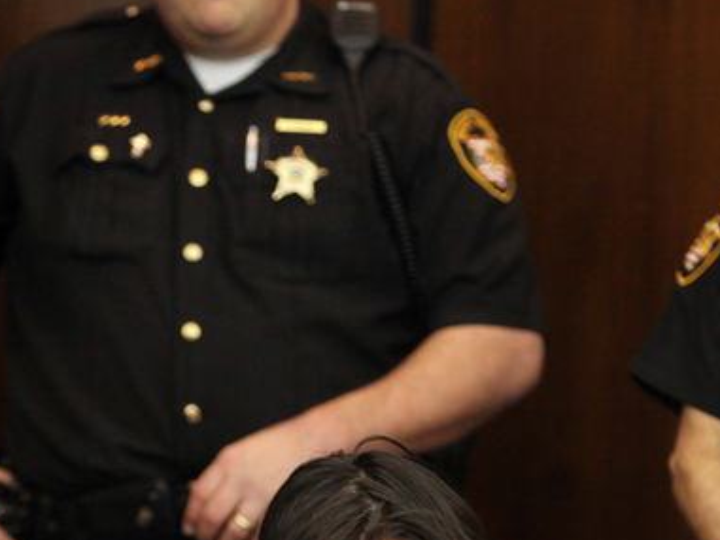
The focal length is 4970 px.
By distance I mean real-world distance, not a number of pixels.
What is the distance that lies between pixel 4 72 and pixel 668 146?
1354 millimetres

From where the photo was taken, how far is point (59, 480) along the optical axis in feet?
25.8

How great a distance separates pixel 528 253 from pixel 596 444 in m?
1.22

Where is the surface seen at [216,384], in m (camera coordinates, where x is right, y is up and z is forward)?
(-0.22, -0.18, 7.74)

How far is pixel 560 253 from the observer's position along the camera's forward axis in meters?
9.19

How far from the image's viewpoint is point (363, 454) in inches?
225

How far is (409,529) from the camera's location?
5.52 m

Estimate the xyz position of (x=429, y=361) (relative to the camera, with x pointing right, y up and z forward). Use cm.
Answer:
(11, -14, 766)

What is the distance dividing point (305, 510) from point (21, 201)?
2.67m

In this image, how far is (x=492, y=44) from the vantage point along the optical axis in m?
9.33

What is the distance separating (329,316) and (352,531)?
2328 millimetres

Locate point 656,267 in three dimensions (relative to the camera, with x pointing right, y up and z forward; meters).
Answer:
(0.54, 0.01, 9.06)

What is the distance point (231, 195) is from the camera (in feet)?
26.0

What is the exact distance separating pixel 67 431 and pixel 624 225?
1588 mm

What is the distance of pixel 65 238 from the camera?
315 inches

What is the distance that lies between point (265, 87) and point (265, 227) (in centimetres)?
29

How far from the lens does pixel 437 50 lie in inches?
370

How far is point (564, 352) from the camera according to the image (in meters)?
9.17
